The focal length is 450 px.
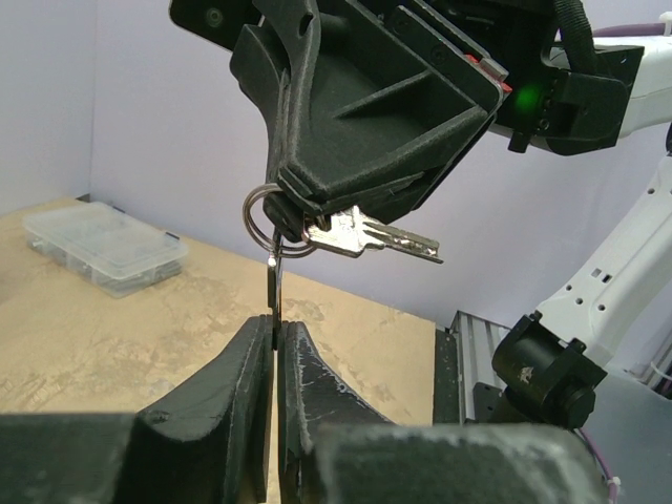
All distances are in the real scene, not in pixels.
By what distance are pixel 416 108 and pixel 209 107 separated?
670 mm

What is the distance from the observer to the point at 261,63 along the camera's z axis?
176 mm

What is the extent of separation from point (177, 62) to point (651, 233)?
0.69 metres

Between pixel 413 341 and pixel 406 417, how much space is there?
0.555 feet

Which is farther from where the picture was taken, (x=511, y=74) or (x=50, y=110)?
(x=50, y=110)

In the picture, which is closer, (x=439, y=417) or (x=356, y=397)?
(x=356, y=397)

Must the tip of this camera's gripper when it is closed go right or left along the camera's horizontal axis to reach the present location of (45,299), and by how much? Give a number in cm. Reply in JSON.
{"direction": "left", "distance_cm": 33.2}

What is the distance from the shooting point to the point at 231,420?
0.07 m

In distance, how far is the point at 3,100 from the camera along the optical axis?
618 mm

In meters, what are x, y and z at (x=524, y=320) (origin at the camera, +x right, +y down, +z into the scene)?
(0.182, 0.067, 0.452)

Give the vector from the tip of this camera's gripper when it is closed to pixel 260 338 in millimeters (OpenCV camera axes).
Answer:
(-1, -2, -27)

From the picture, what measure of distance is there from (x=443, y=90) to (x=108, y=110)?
31.97 inches

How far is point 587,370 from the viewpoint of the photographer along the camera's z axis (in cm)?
41.7

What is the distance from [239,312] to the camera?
611 mm

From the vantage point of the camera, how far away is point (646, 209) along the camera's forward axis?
41.8 cm

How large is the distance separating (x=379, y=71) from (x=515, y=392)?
0.39m

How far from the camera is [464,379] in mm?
605

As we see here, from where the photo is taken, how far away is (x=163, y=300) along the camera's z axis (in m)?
0.58

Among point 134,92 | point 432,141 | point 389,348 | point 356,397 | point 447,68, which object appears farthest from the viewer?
point 134,92

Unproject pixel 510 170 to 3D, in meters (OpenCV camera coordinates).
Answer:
(0.251, -0.118, 0.674)

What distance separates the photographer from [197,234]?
2.742ft

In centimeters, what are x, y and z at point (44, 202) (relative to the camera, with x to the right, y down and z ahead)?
(-51.8, -8.9, 75.8)

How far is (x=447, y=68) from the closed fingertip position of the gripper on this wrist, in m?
0.10

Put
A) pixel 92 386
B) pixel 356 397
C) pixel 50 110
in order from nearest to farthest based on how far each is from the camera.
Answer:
1. pixel 356 397
2. pixel 92 386
3. pixel 50 110

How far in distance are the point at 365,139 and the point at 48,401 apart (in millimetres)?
413

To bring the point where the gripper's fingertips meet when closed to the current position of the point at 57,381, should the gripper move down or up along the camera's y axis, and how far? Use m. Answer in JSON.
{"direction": "down", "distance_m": 0.100}

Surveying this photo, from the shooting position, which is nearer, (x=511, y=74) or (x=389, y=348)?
(x=511, y=74)
